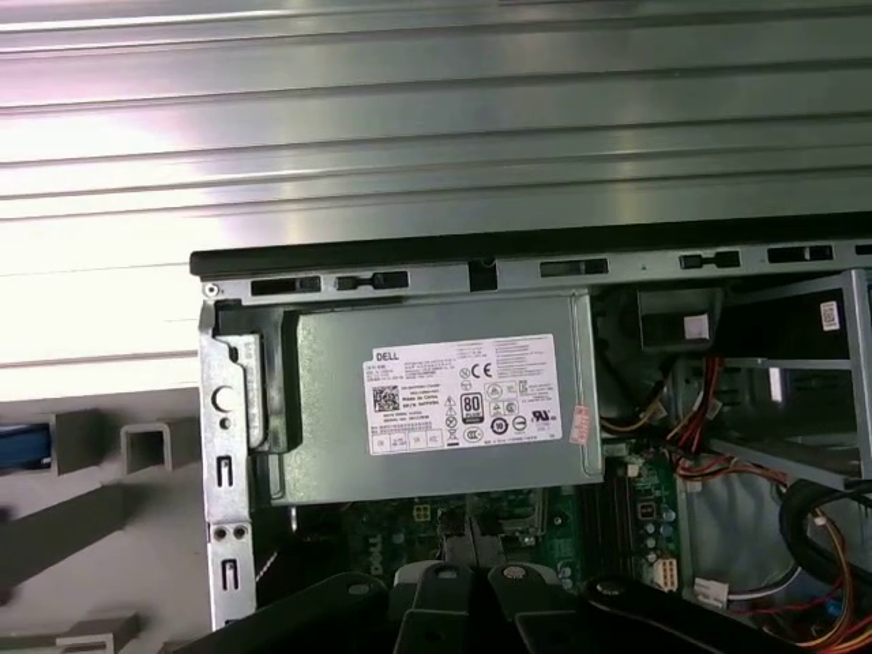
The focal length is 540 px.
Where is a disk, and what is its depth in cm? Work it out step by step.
Position in the image: (21, 444)
Edges: (25, 425), (25, 469)
Size in pixels = 469 - 425 = 44 px
Real size ≈ 2.5 cm
Depth = focal length * real size / size in pixels = 540 * 2.5 / 44 = 30.7 cm
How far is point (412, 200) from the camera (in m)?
0.38
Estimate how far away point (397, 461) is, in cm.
21.5
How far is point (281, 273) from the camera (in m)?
0.21
